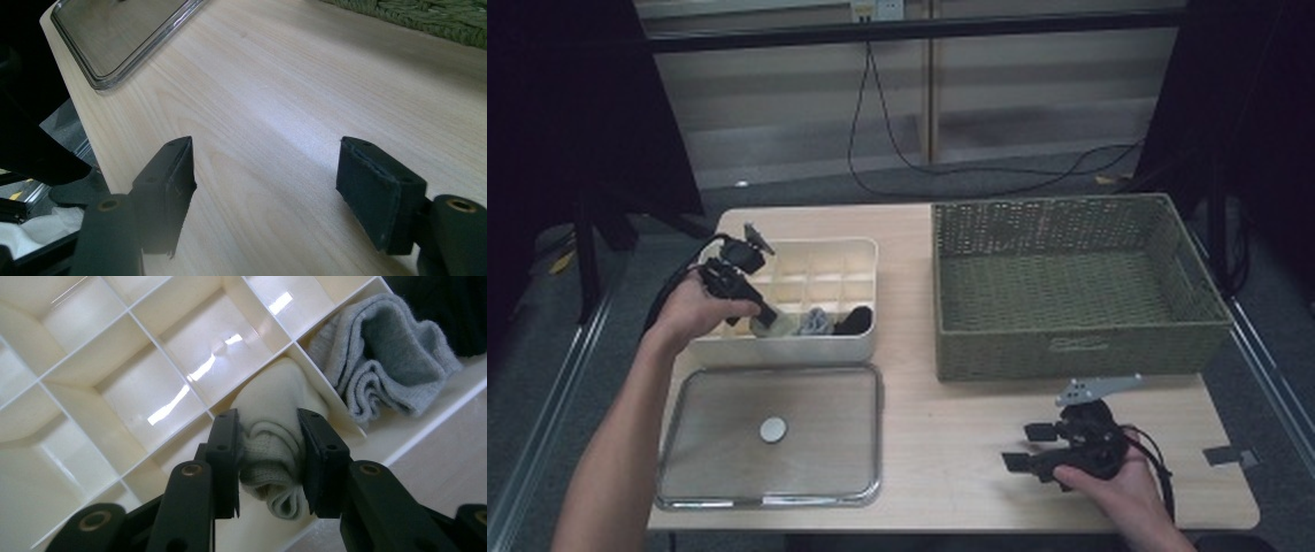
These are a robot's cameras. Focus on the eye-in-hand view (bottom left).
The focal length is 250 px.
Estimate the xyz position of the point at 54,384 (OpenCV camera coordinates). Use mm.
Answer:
(-100, -15, 131)

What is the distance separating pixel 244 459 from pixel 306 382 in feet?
0.198

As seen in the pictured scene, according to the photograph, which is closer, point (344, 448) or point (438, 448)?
point (344, 448)

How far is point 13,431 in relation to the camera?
0.148 meters

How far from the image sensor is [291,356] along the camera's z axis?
13.1cm

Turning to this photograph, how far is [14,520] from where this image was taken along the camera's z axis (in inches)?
5.02

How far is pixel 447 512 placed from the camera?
0.186 meters

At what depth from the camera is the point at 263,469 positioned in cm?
8.4

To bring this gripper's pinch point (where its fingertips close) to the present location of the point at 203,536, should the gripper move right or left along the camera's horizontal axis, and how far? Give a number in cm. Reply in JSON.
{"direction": "left", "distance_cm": 1.8}

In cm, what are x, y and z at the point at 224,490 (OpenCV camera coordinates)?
(-0.5, 2.3, 7.3)

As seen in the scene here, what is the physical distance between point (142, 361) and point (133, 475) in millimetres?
77

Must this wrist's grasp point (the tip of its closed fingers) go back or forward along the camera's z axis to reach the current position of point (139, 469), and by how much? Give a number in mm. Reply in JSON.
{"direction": "forward", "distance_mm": 35}

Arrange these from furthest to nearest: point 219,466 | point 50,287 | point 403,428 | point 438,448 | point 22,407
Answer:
point 438,448 > point 50,287 > point 22,407 > point 403,428 > point 219,466

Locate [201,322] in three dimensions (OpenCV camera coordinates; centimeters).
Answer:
(-2.8, -6.2, 17.0)

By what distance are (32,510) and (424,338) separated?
21.8 cm

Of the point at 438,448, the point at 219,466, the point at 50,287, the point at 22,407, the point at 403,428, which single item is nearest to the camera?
the point at 219,466

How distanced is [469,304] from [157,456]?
19.0 cm

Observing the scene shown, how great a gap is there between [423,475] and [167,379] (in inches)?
7.87

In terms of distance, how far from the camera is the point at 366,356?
121 mm

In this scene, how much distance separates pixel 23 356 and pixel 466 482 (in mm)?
298

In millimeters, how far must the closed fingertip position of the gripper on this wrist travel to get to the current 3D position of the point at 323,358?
59

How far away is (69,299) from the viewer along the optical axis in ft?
0.541

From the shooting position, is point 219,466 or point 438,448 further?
point 438,448

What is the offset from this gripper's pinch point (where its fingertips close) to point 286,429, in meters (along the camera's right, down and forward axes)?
(0.005, -0.001, -0.025)

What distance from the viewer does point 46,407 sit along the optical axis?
5.87 inches

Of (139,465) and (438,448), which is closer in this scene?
(139,465)

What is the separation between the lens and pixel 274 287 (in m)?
0.172
